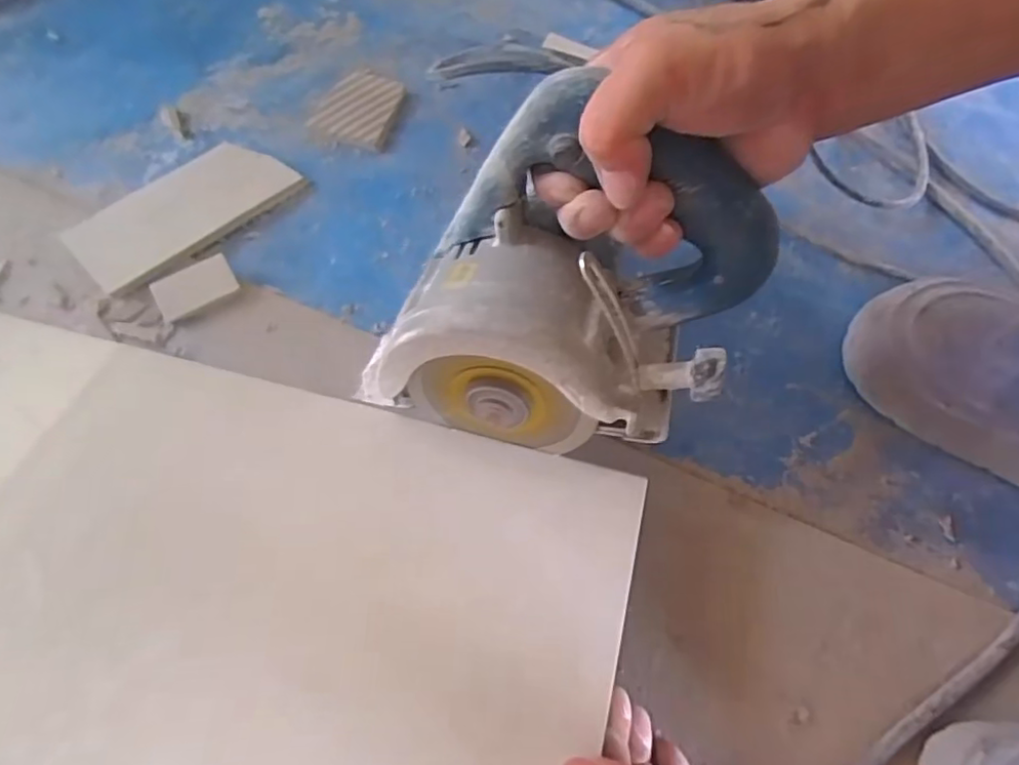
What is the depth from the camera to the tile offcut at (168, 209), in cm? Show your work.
Opposite edges: (84, 268), (277, 159)
Real size across the view: about 16.6 cm
Size in pixels = sqrt((277 - 84)^2 + (268 - 159)^2) = 222 px
Focal length: about 630 px
Depth = focal length * real size / size in pixels = 630 * 16.6 / 222 = 47.1 cm
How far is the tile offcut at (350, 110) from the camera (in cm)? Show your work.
Opposite edges: (370, 70), (341, 144)
Real size across the view: about 6.6 cm
Size in pixels = sqrt((370 - 341)^2 + (144 - 70)^2) = 79 px
Depth = focal length * real size / size in pixels = 630 * 6.6 / 79 = 52.6 cm
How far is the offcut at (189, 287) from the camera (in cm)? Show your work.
Opposite edges: (156, 305), (232, 270)
Real size across the view: about 5.8 cm
Size in pixels = sqrt((232 - 156)^2 + (305 - 270)^2) = 84 px
Depth = focal length * real size / size in pixels = 630 * 5.8 / 84 = 43.5 cm
